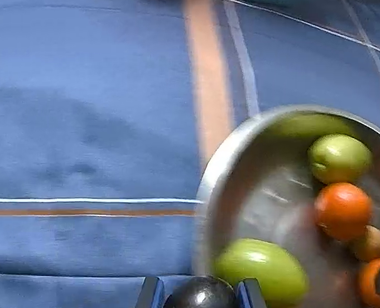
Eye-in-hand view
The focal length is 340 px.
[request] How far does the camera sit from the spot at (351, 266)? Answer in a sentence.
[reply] The estimated depth of the spot at (351, 266) from the camera is 0.222 m.
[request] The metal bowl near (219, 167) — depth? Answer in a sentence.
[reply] The camera's distance to the metal bowl near (219, 167) comes out to 0.193 m.
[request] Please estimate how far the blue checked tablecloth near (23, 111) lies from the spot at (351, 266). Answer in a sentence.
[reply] The blue checked tablecloth near (23, 111) and the spot at (351, 266) are 0.255 m apart.
